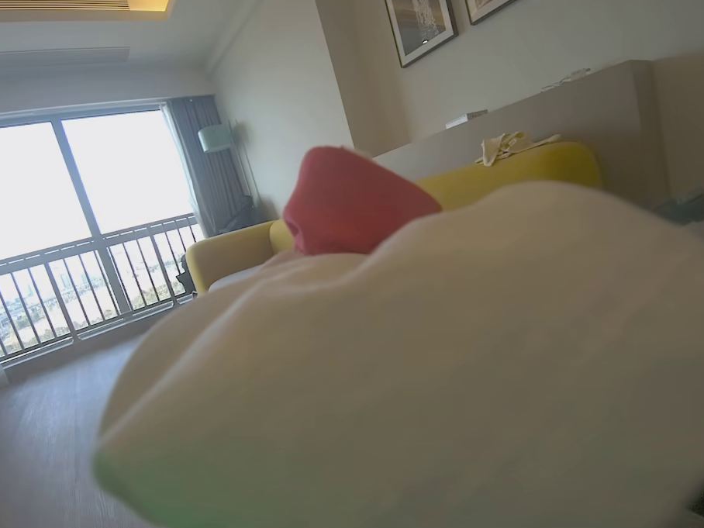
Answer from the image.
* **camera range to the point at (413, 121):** 8 feet
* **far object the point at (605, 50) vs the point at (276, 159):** the point at (276, 159)
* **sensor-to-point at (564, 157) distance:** 4 feet
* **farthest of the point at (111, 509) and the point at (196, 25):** the point at (196, 25)
